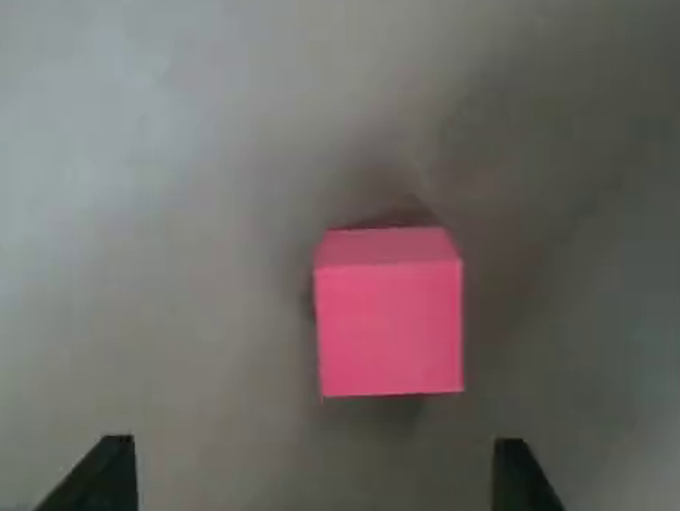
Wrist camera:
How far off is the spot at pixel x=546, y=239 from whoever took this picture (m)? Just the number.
0.297
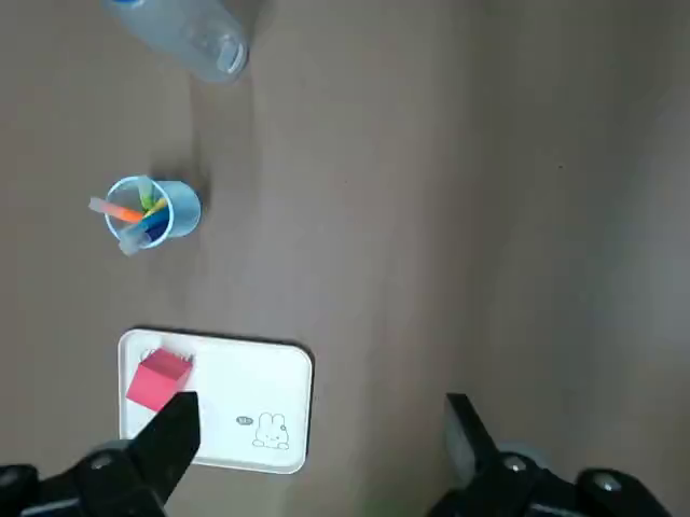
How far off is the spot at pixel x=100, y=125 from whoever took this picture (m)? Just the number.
0.602
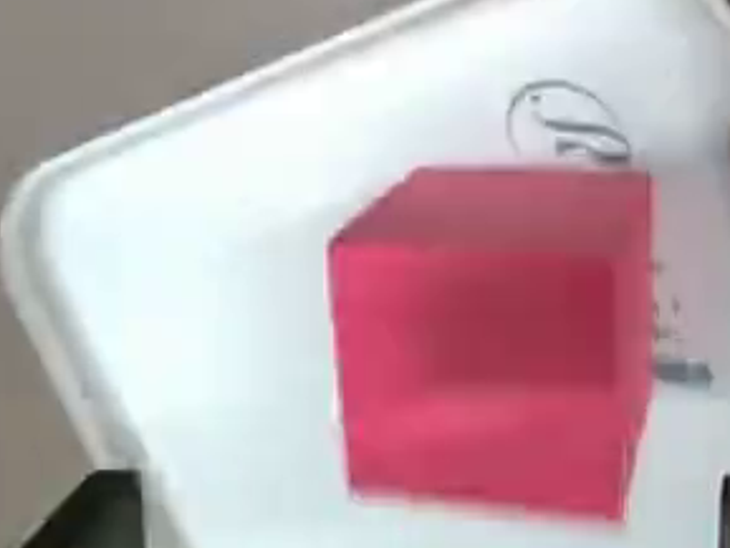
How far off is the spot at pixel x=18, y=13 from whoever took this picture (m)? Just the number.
0.291
